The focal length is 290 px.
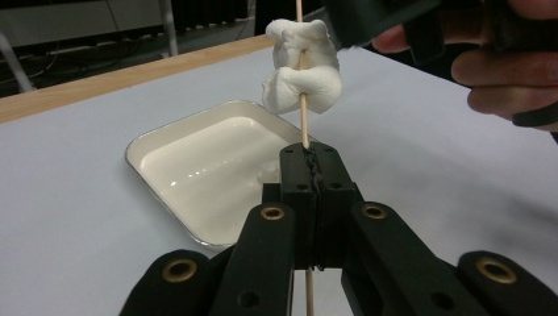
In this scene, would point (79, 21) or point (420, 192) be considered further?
point (79, 21)

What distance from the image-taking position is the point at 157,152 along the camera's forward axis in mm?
275

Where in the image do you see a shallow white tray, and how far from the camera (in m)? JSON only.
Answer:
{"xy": [212, 173], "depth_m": 0.262}

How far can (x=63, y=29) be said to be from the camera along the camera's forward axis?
1.38 metres

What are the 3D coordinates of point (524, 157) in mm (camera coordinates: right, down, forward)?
(284, -1, 328)

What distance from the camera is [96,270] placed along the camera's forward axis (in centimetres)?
18.7

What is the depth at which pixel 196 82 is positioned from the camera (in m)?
0.39

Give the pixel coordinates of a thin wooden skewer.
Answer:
[303, 125]

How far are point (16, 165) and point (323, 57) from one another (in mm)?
278

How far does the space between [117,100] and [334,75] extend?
0.960ft

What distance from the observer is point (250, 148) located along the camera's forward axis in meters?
0.29

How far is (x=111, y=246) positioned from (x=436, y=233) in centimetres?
25.1

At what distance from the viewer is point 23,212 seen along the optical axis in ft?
0.70

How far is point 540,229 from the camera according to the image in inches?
9.78

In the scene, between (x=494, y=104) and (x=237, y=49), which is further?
(x=237, y=49)

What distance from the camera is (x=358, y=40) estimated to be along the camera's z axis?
108mm

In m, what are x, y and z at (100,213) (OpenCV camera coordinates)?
(-0.138, 0.043, 0.220)

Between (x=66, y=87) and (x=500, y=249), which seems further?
(x=66, y=87)

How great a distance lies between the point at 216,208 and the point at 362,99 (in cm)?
26.4
